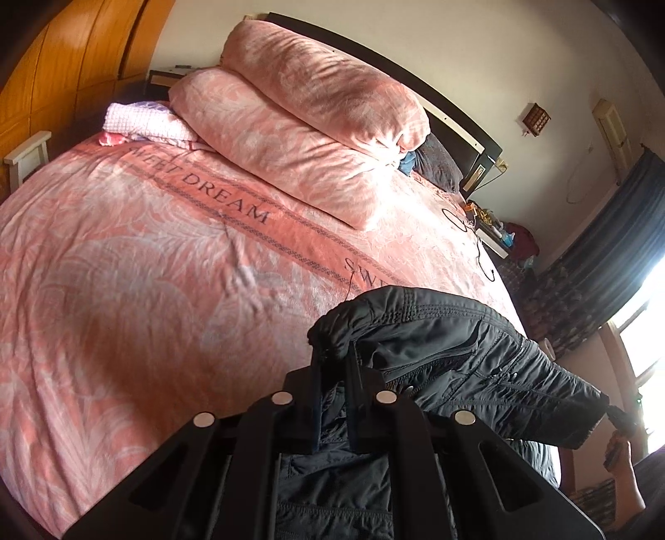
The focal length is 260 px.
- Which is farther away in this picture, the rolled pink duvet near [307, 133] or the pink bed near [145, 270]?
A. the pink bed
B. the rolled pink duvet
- B. the rolled pink duvet
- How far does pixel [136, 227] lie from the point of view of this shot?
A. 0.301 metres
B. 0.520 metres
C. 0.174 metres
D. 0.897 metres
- A. 0.301 metres
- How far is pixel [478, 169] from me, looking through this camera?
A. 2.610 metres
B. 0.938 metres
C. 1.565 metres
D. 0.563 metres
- C. 1.565 metres
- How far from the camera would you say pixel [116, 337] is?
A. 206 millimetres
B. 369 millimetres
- A. 206 millimetres
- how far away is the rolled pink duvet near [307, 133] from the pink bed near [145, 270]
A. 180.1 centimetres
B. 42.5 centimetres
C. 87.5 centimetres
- B. 42.5 centimetres
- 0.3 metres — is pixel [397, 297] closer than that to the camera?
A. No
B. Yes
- B. Yes
